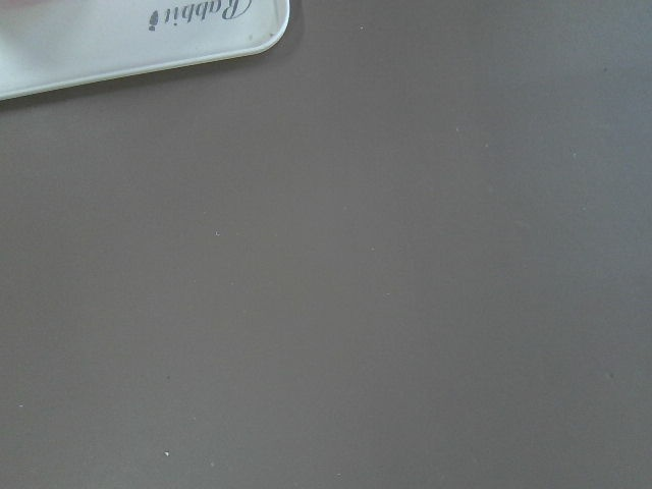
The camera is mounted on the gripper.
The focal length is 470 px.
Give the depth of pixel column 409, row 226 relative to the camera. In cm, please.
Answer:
About 38 cm from the camera.
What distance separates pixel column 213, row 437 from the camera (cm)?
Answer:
Maybe 38 cm.
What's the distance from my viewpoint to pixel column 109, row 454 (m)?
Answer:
It's roughly 0.38 m from the lens.
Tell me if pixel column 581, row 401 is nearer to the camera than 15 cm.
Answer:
no
